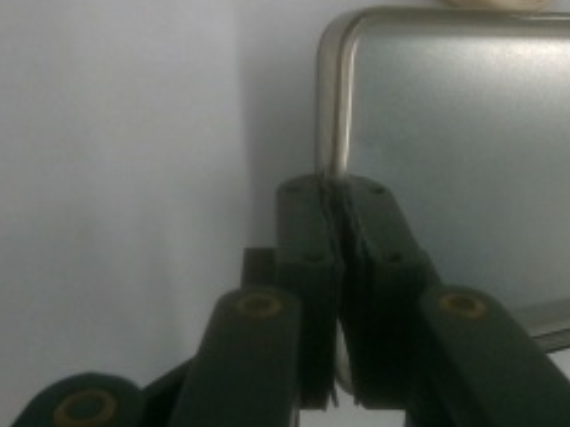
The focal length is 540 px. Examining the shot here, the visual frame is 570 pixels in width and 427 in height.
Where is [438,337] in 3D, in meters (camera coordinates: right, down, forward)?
(0.018, 0.015, 0.064)

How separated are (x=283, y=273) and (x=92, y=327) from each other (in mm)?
70

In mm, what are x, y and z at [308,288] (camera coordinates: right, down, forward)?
(3, 10, 74)

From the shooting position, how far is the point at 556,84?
118 millimetres

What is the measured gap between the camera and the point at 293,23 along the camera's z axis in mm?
124

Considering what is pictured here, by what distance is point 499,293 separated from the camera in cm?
13.4

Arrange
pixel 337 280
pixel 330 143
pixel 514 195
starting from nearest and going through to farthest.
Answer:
pixel 337 280
pixel 330 143
pixel 514 195

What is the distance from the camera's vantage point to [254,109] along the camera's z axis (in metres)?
0.13

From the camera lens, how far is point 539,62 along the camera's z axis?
115 millimetres

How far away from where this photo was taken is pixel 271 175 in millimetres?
129

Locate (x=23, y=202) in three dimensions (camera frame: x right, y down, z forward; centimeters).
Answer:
(-5.8, -0.3, 11.7)

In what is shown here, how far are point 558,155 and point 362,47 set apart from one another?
0.197 feet

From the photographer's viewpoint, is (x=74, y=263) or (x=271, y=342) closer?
(x=271, y=342)

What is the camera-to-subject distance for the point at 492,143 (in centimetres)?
11.7

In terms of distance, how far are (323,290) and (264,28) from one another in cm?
7.4

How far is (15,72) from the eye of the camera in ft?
0.37

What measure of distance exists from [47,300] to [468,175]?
9.8 centimetres

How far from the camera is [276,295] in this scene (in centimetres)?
7.1

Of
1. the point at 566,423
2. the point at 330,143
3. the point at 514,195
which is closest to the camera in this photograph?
the point at 566,423

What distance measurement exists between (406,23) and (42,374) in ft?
0.36

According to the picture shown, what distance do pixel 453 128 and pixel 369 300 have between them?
53 millimetres

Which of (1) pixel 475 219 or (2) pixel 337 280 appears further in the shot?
(1) pixel 475 219
